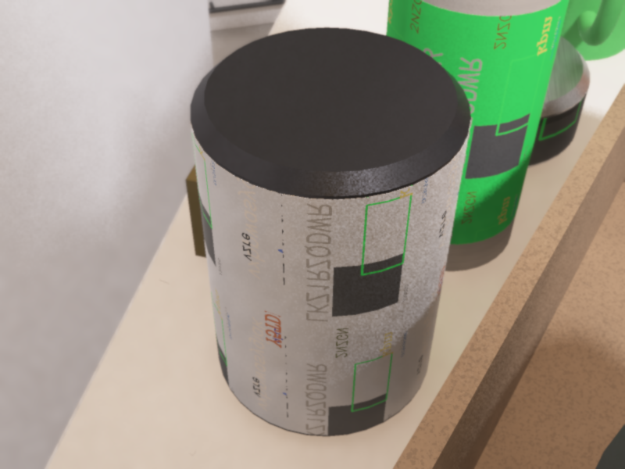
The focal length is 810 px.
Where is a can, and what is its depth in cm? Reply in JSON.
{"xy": [327, 220], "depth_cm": 19.3}
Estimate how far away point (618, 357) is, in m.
0.28
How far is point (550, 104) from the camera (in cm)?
34.0
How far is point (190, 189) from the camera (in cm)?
29.7
